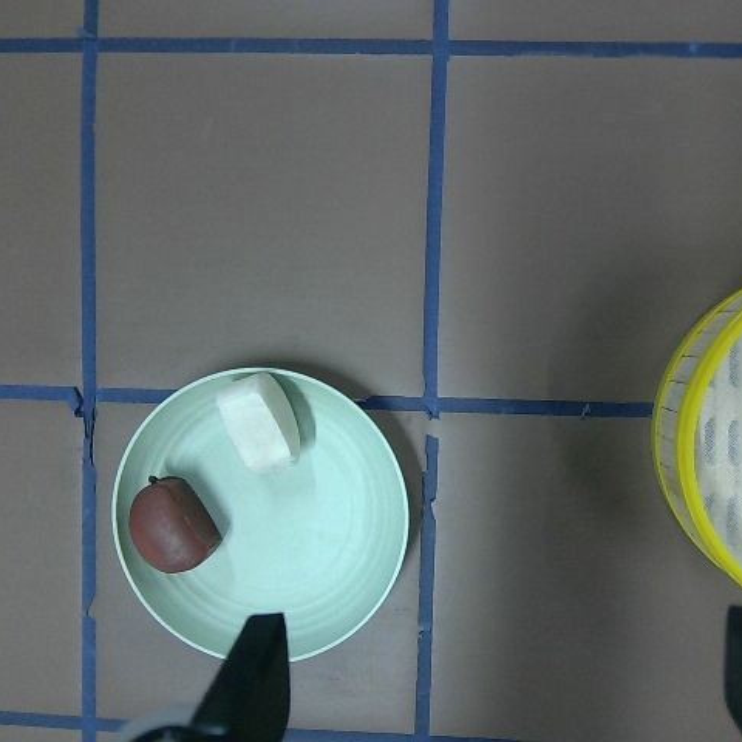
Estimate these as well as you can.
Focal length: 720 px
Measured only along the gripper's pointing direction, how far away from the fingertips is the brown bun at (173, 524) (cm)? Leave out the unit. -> 30.4
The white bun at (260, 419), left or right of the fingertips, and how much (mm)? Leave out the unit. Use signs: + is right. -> -134
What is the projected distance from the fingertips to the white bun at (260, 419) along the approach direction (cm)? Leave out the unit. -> 30.9
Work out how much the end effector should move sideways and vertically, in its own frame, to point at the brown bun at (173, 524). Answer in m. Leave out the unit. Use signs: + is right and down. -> (-0.192, 0.075)
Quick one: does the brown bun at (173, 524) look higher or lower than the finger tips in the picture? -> higher
